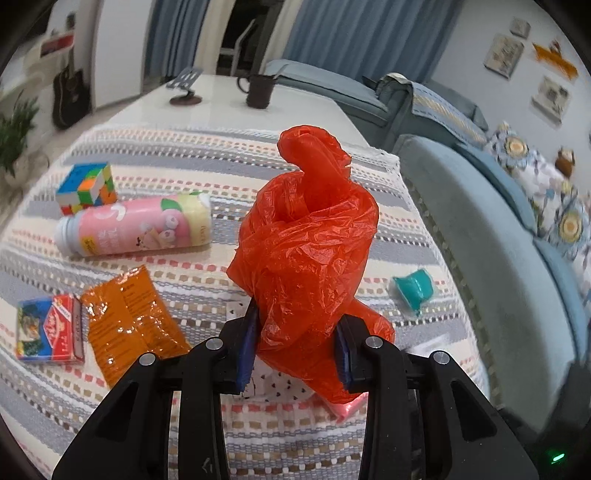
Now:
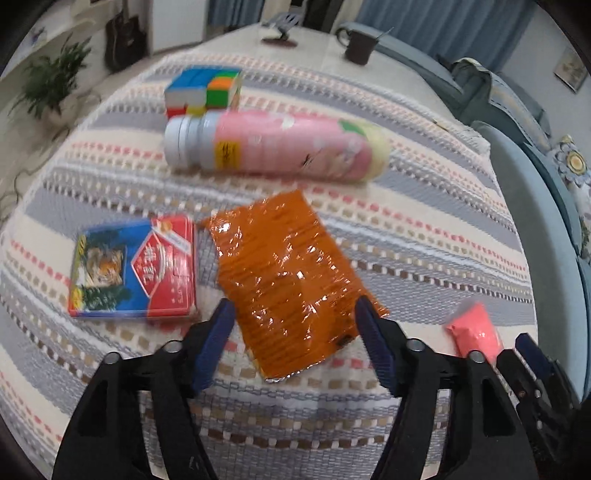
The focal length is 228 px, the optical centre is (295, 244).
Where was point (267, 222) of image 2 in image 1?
[117, 295]
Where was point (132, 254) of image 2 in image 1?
[43, 320]
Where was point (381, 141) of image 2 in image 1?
[197, 211]
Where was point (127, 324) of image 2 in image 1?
[49, 366]
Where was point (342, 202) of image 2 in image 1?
[181, 268]
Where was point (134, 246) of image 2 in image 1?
[44, 315]
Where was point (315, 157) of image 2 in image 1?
[144, 238]
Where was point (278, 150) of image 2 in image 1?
[117, 238]
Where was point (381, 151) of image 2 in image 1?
[198, 219]
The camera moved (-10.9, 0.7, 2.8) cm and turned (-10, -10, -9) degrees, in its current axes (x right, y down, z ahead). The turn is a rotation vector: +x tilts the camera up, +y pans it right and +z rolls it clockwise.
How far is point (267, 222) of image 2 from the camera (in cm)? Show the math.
In image 1: (117, 295)
Lens distortion: too large to triangulate
Depth by eye ≈ 14.6 cm
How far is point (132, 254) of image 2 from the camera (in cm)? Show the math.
In image 1: (43, 320)
Lens distortion: too large to triangulate
Depth by eye ≈ 10.3 cm
